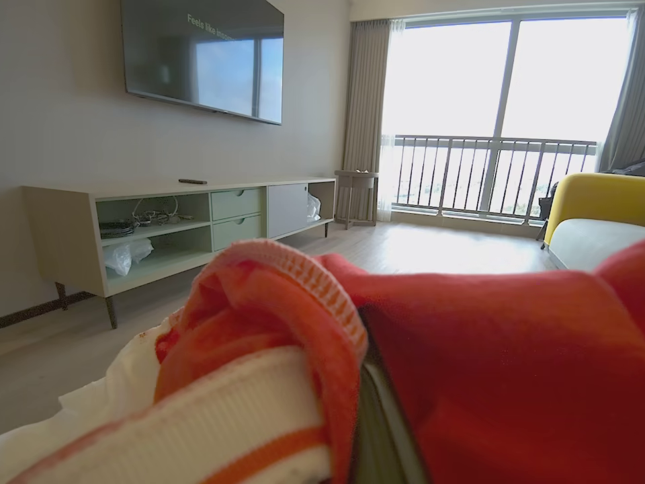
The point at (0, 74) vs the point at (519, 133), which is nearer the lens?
the point at (0, 74)
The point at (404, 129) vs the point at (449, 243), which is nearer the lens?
the point at (449, 243)
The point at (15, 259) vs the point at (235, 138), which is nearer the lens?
the point at (15, 259)
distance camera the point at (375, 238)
around 9.3 feet
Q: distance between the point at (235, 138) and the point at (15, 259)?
around 4.2 feet
